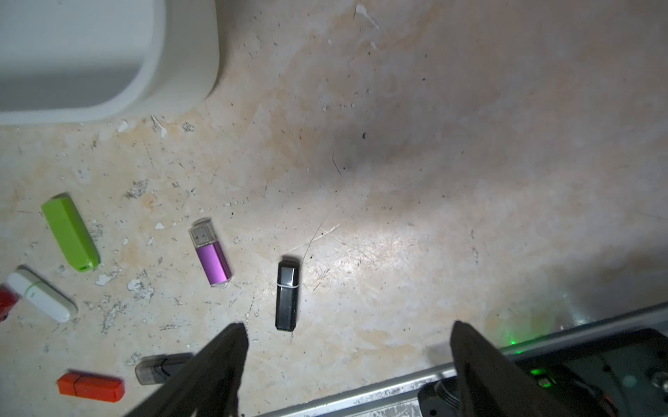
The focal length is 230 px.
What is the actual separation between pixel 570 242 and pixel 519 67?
0.415ft

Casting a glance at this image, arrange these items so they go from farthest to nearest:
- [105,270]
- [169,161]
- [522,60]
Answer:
[105,270], [169,161], [522,60]

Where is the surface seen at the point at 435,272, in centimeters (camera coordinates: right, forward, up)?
(7.7, 18.8, -5.1)

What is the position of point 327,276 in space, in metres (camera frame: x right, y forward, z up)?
(-0.010, 0.194, -0.056)

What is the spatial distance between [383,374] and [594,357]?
165 millimetres

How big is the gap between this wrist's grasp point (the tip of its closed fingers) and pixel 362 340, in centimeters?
12.5

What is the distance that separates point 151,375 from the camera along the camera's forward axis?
21.3cm

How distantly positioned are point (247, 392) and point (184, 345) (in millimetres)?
71

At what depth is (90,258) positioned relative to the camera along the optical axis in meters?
0.193

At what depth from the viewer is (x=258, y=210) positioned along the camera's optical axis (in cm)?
18.6

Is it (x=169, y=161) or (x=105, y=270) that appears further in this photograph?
(x=105, y=270)

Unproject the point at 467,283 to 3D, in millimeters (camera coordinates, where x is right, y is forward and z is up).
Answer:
(102, 188, -59)

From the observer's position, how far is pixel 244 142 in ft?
0.578

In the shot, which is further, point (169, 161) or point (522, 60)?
point (169, 161)

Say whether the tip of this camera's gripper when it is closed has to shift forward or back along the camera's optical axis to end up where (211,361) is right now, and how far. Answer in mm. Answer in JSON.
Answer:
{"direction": "back", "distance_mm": 21}

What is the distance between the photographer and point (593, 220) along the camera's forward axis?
17.3 cm

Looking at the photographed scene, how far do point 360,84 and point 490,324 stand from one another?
20.6 centimetres

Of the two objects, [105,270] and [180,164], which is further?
[105,270]

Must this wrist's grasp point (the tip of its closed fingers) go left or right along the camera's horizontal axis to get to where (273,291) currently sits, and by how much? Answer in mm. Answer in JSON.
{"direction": "left", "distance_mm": 57}

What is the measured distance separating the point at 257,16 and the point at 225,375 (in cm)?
19.3

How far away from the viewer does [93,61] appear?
0.552 feet

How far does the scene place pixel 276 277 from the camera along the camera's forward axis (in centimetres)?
19.7

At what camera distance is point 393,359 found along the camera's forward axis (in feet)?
0.672

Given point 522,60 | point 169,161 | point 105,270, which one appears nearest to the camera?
point 522,60

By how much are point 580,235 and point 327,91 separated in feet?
0.698

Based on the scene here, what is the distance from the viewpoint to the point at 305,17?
158 millimetres

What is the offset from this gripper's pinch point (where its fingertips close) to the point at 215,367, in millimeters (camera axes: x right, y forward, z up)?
(-41, -19, 1)
